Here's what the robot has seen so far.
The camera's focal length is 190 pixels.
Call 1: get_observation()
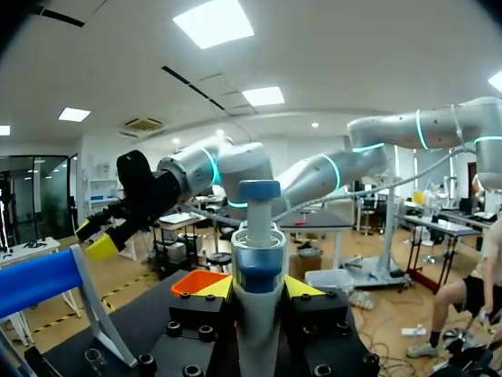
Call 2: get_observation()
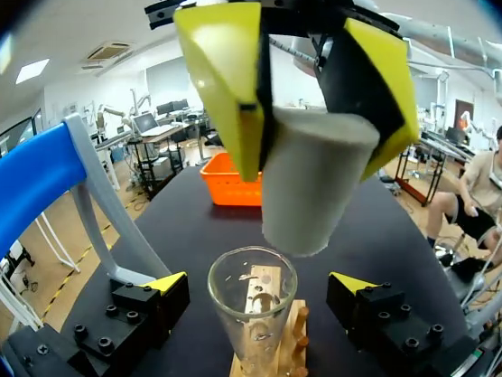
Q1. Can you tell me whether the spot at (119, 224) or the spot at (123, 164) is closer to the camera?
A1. the spot at (119, 224)

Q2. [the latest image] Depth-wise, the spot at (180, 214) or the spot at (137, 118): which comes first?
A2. the spot at (180, 214)

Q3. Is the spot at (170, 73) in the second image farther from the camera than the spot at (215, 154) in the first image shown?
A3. yep

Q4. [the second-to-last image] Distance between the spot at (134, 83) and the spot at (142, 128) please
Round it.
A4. 7 ft

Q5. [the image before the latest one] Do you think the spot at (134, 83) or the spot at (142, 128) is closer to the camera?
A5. the spot at (134, 83)

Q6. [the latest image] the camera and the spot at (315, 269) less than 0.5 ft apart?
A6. nope

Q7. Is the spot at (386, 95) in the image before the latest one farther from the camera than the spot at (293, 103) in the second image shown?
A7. nope

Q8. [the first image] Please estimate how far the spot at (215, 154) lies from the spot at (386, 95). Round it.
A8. 11 ft

